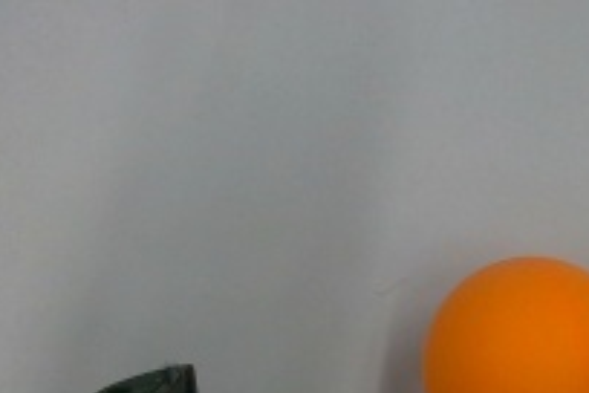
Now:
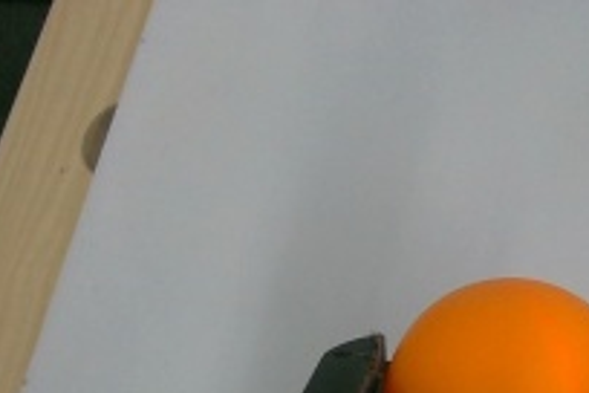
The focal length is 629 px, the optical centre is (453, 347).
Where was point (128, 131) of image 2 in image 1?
out of view
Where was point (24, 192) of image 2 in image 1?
out of view
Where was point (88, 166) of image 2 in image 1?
out of view
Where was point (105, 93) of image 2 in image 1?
out of view
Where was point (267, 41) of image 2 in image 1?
[103, 133]
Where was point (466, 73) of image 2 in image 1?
[539, 223]
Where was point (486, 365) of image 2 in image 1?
moved
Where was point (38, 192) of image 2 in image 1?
out of view
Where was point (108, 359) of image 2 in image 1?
out of view
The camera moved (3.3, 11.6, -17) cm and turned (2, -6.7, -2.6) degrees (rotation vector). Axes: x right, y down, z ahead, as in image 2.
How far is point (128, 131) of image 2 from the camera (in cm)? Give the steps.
Same point in image 1: out of view, so can't triangulate
Depth: about 35.5 cm
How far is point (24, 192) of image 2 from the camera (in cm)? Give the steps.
Same point in image 1: out of view, so can't triangulate
Depth: about 37.3 cm
